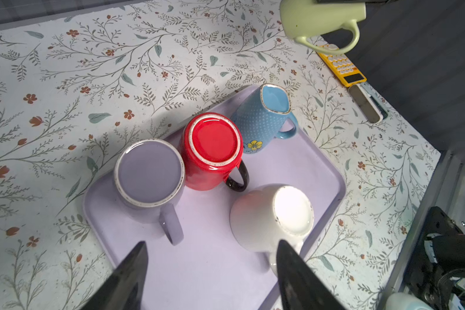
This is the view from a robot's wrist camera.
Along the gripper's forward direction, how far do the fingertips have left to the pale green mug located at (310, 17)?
~262 mm
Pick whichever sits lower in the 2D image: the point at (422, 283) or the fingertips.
the point at (422, 283)
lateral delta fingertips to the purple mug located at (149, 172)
left by 66 mm
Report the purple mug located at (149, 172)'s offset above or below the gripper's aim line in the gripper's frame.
down by 41 mm
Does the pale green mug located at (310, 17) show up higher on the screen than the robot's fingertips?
yes
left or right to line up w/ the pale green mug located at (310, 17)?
right
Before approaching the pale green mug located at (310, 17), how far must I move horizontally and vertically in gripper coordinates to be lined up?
right by 146 mm / up by 106 mm
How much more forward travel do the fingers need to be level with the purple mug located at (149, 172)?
~118 mm
